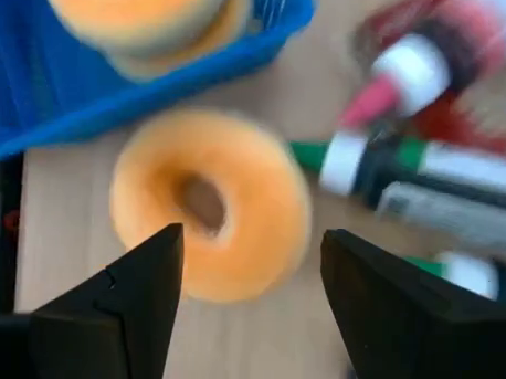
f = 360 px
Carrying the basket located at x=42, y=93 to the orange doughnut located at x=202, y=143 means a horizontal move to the right in the frame.
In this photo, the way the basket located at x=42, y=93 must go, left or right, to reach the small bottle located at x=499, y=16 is right.
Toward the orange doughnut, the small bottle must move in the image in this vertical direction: down.
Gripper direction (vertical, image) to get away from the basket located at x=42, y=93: down.
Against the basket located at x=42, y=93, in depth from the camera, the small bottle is closer.
